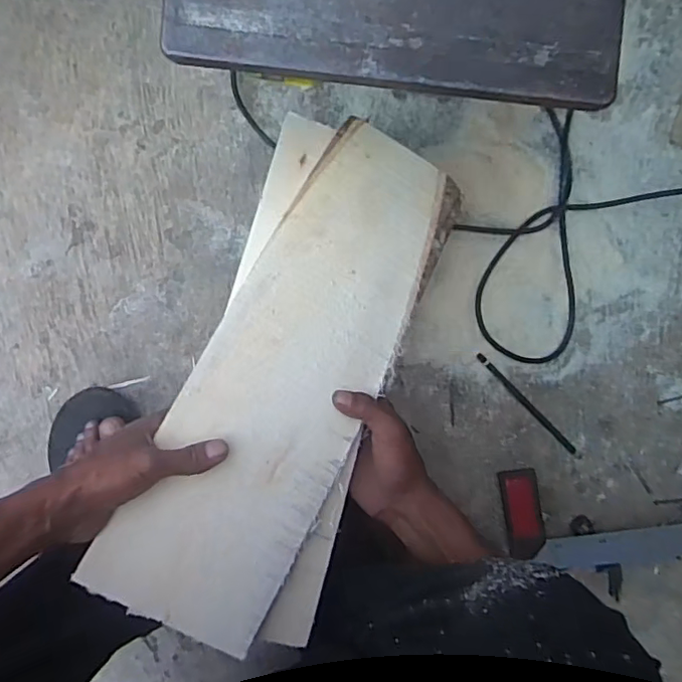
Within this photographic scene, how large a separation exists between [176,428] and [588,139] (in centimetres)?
54.5

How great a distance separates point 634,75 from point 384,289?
40.8 centimetres

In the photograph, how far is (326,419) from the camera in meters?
0.502

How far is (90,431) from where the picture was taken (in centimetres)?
62.2

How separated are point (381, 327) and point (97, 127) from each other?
1.317 ft

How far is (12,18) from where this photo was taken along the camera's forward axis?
2.069 feet

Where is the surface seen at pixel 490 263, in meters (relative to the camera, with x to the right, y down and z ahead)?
(0.170, -0.089, 0.655)

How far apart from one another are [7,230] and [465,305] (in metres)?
0.521

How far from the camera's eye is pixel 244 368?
49.4 centimetres

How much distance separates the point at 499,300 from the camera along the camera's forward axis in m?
0.658

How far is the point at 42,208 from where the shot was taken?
2.112ft

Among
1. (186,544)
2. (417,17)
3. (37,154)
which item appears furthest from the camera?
(37,154)

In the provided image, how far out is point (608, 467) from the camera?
2.186 feet

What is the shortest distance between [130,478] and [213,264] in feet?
0.982

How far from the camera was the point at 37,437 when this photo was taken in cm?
65.4

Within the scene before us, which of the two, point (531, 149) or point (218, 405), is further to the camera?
point (531, 149)

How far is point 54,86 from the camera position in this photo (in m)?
0.638

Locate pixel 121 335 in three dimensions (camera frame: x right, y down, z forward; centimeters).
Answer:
(-25.0, -0.6, 65.5)

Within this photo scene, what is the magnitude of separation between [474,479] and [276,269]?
34.7 cm

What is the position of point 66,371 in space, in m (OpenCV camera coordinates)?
(-0.311, 0.035, 0.654)

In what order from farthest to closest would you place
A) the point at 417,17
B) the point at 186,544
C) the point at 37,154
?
1. the point at 37,154
2. the point at 186,544
3. the point at 417,17

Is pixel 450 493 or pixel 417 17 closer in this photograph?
pixel 417 17

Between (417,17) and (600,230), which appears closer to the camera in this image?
(417,17)
